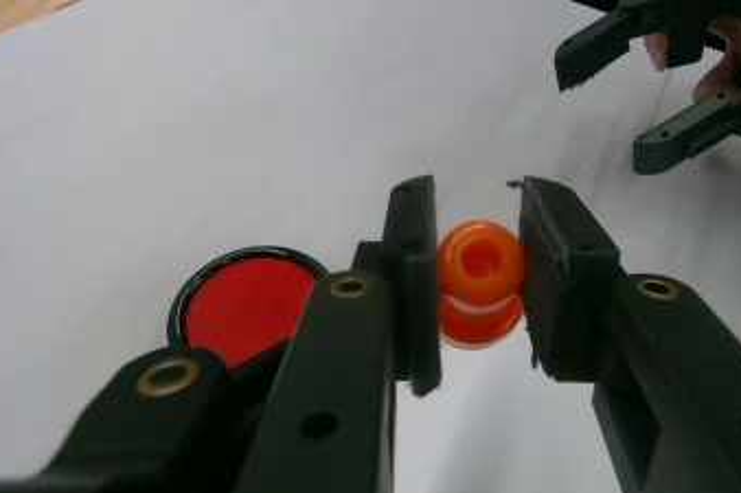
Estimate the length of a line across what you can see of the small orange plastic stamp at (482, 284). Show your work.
Physical span ≈ 2.9 cm
Endpoints: (482, 222), (482, 347)
Span in pixels = 347 - 222 = 125 px
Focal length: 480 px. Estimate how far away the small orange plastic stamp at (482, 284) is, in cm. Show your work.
Distance = focal length × physical span / span in pixels = 480 × 2.9 / 125 = 11.1 cm
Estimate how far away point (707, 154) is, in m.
0.327
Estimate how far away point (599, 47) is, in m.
0.225
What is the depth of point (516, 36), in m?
0.383
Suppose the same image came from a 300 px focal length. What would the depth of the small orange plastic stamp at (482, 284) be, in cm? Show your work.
Distance = focal length × physical span / span in pixels = 300 × 2.9 / 125 = 7.0 cm
